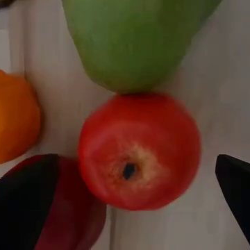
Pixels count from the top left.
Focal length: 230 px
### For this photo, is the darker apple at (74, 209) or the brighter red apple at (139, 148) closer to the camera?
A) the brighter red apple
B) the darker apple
A

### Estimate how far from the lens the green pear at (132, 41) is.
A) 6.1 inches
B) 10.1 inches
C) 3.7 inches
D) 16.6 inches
C

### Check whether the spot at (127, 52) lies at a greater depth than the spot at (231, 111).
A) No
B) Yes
A

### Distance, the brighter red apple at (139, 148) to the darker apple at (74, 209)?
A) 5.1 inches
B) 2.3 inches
B

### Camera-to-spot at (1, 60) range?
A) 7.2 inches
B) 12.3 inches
A

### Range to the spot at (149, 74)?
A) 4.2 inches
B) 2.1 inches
A

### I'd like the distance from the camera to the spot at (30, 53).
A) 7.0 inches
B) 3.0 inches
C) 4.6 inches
A

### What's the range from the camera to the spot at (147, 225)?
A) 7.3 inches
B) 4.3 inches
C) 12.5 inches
A

